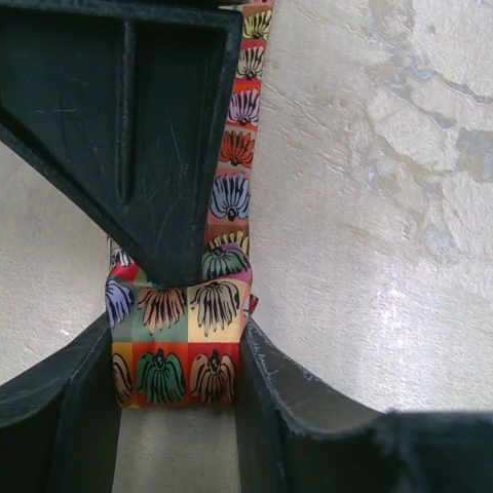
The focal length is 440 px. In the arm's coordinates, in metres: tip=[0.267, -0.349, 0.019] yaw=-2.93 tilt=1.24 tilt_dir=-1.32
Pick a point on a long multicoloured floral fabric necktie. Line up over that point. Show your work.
Long multicoloured floral fabric necktie: at (176, 326)
Spot straight below the gripper: (179, 321)
Offset right in the image ~ 0.002 m
Offset up in the image ~ -0.006 m
Image right, in the arm's axes = (cos(yaw), sin(yaw)) = (cos(-2.93), sin(-2.93)) = (-0.978, -0.210)
Image up, in the arm's axes = (-sin(yaw), cos(yaw)) = (0.210, -0.978)
Move = offset right * image right + offset up * image up = 0.002 * (-0.978, -0.210) + (-0.006) * (0.210, -0.978) = (-0.003, 0.005) m
New position = tip + move = (0.267, -0.349) + (-0.003, 0.005) = (0.264, -0.344) m
Distance to move = sqrt((-0.003)**2 + 0.005**2) = 0.006 m
Lined up to begin with (within 0.02 m)? 0.006 < 0.02, so yes
